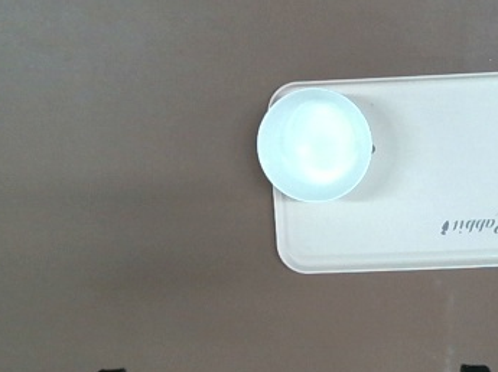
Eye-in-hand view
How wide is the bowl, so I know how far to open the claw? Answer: I'd estimate 4.7 in.
